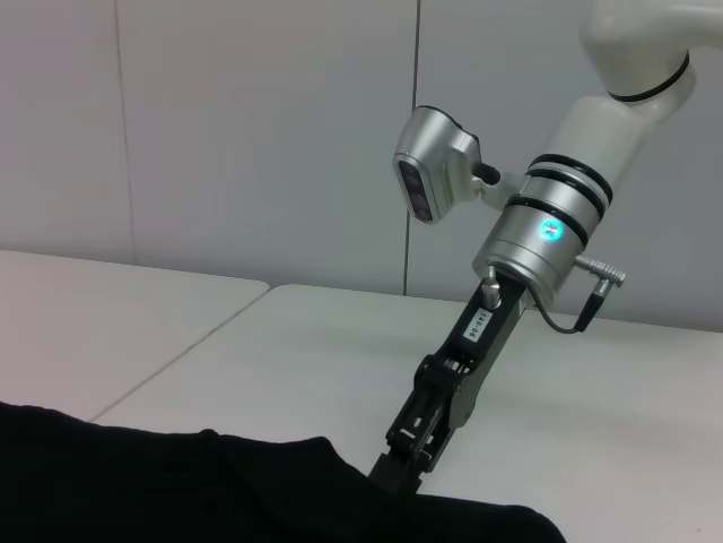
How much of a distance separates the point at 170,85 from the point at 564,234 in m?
0.572

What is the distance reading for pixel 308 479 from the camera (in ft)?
1.463

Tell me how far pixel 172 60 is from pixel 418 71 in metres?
0.298

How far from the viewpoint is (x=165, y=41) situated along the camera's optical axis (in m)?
0.826

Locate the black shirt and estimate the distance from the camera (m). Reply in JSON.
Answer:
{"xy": [171, 488], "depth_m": 0.440}

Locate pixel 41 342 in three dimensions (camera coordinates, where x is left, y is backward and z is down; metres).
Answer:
(0.303, -0.673, 0.065)

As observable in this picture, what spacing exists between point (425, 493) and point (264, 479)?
103 millimetres

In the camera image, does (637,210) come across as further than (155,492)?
Yes

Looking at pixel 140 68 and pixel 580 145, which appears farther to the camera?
pixel 140 68

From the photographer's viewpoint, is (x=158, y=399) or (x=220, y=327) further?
(x=220, y=327)

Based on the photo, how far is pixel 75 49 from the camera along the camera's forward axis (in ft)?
2.803

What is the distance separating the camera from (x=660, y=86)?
1.475 ft

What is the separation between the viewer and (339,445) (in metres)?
0.510

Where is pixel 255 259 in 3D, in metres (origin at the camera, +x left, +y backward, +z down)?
(0.127, -0.890, -0.020)

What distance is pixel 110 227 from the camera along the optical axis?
3.031 ft

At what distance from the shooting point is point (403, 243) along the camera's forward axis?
0.836 metres

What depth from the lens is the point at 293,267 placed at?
0.881 metres

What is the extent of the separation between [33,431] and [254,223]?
1.397ft
